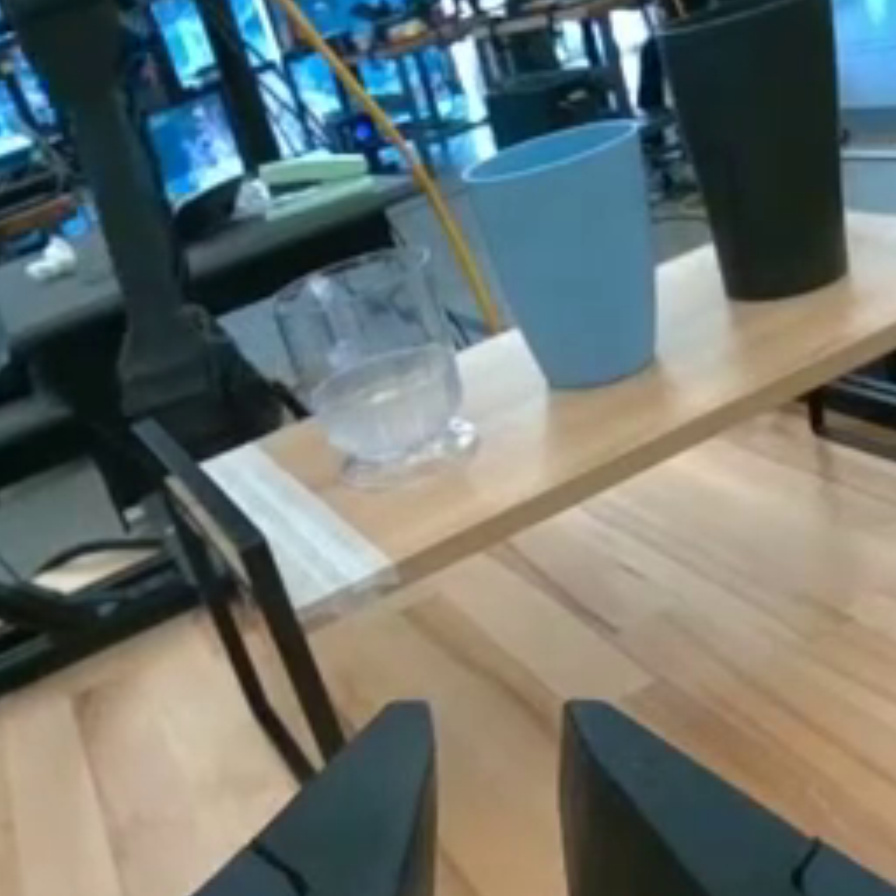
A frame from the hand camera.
Sorting the image centre and the larger black cylindrical cup at (750, 68) by x descending, which comes first, the centre or the object?
the object
Working left-to-right across the frame, which of the blue cup at (558, 194) and the larger black cylindrical cup at (750, 68) gets handled last, the larger black cylindrical cup at (750, 68) or the blue cup at (558, 194)?
the larger black cylindrical cup
